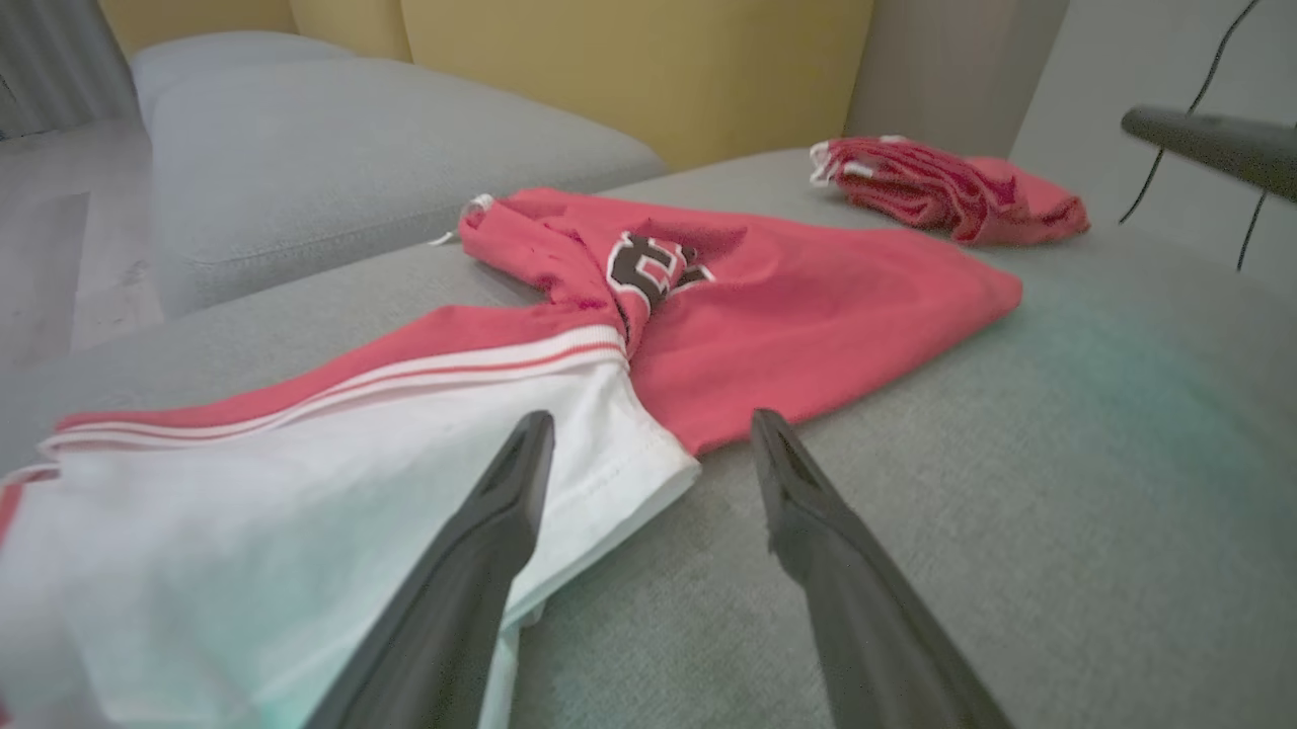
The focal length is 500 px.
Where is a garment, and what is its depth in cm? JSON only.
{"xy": [975, 195], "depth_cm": 30.8}
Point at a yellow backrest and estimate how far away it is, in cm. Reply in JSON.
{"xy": [717, 77], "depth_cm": 62.7}
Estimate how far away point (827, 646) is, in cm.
7.2
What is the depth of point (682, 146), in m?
0.70
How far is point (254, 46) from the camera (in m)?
1.39
